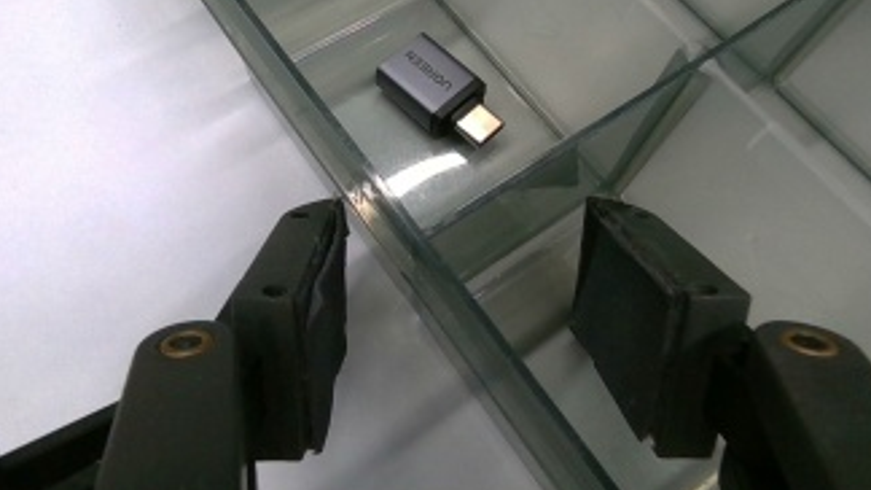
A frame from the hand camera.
the small USB adapter real width - 15 mm.
the small USB adapter end-to-end length - 26 mm.
